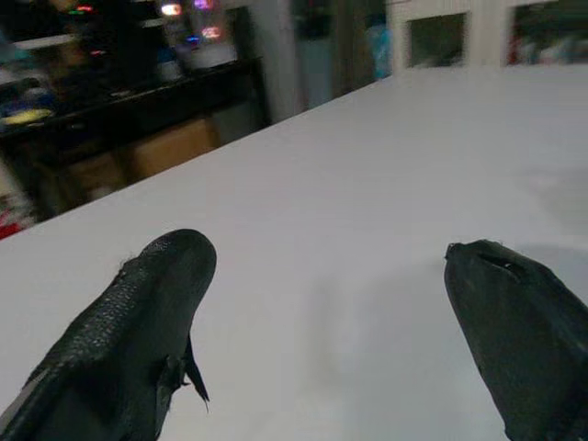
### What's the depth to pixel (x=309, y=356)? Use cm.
Around 25.2 centimeters.

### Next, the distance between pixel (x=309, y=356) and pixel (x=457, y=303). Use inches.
Around 6.9 inches.

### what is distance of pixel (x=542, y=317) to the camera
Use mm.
Around 68 millimeters.

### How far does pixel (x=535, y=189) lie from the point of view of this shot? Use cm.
Around 40.4 centimeters.

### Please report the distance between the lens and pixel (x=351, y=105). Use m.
Around 0.861 meters.

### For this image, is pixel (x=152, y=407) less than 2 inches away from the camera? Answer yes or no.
No.

